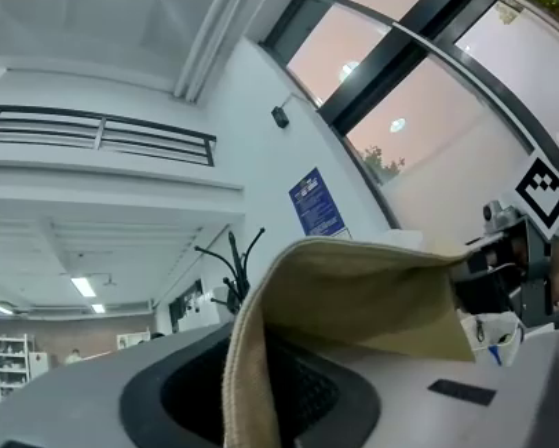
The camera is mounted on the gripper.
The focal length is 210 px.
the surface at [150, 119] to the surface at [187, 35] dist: 1.41 m
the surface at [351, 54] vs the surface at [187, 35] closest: The surface at [351, 54]
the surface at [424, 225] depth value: 1.23 m
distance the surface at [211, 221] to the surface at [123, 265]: 2.07 m
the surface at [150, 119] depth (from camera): 2.29 m
